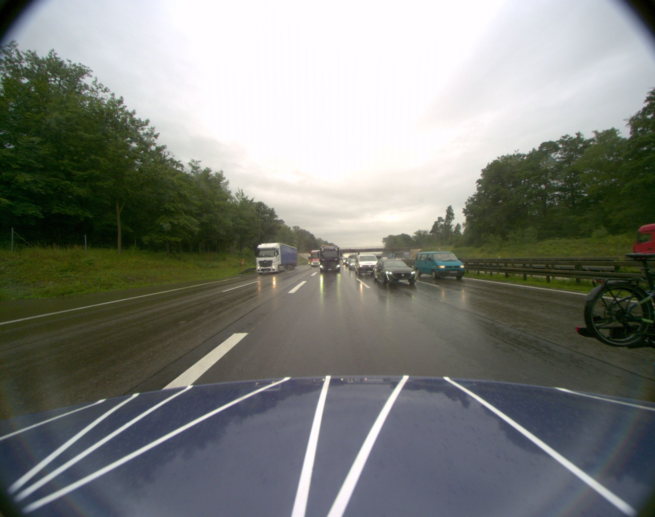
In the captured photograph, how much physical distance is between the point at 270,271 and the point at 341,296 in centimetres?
1936

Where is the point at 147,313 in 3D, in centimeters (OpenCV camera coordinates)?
(-633, 183, 804)

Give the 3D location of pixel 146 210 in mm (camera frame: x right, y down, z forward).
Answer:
(-19307, -5334, 24316)

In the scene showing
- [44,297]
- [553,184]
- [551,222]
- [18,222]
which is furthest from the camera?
[553,184]

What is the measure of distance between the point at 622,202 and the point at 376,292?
51.4m

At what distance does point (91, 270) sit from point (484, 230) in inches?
3273

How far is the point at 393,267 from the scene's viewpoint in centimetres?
1498

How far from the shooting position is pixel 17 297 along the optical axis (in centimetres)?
1164

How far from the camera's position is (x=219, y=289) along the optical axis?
47.2ft

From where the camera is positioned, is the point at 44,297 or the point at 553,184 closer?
the point at 44,297

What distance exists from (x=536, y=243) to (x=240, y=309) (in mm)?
55567

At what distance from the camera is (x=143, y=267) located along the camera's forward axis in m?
19.2

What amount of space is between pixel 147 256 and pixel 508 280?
30706 millimetres

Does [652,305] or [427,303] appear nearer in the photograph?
[652,305]

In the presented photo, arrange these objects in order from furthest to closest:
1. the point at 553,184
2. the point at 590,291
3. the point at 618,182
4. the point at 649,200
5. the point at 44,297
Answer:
the point at 553,184 > the point at 618,182 > the point at 649,200 > the point at 44,297 > the point at 590,291

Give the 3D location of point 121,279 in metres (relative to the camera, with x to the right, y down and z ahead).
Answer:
(-14.29, 1.26, 15.87)

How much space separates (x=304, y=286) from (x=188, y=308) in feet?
22.2

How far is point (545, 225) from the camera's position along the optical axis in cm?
5123

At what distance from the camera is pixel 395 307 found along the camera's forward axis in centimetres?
754

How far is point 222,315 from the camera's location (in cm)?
737

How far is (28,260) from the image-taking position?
14.3 m

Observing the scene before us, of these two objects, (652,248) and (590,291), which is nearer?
(652,248)

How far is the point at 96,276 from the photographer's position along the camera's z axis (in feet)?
49.4
